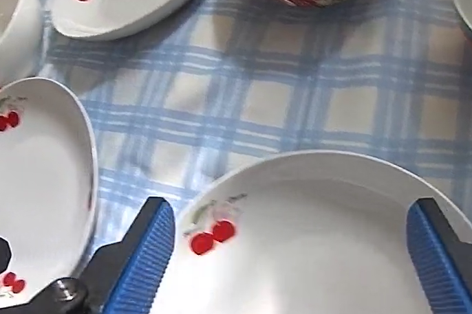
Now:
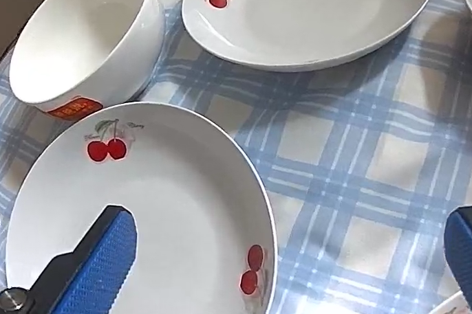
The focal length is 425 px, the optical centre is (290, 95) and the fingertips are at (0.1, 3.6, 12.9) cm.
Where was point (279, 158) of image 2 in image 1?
[113, 105]
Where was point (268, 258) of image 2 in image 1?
[94, 177]
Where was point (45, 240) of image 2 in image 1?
out of view
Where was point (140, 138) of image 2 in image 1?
[27, 108]
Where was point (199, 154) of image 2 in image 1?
[62, 113]
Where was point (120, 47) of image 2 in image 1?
[1, 43]
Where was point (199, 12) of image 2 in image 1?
[65, 7]
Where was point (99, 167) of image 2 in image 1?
[3, 135]
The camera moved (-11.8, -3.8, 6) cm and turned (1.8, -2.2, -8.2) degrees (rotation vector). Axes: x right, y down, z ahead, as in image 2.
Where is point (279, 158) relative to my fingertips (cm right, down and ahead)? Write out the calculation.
Match in image 1: (113, 105)
Lens distortion: too large to triangulate
Depth by eye ~ 25.0 cm
Right of the camera = (x - centre x) * depth / focal length = (279 - 290) * 25.0 / 425 = -0.6 cm
Down from the camera = (y - centre y) * depth / focal length = (158 - 95) * 25.0 / 425 = 3.7 cm
Offset = (right, down, depth) - fingertips = (-0.6, 3.7, 25.0) - (0.1, 3.6, 12.9) = (-0.7, 0.1, 12.1) cm
Between the fingers? no
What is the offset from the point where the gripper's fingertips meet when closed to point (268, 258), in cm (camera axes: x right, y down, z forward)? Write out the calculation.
Match in image 1: (94, 177)
Lens distortion: too large to triangulate
Depth by eye ~ 20.5 cm
Right of the camera ~ -1.1 cm
Down from the camera ~ 8.3 cm
Offset = (right, down, depth) - fingertips = (-1.1, 8.3, 20.5) - (0.1, 3.6, 12.9) = (-1.2, 4.7, 7.6) cm
Between the fingers? no
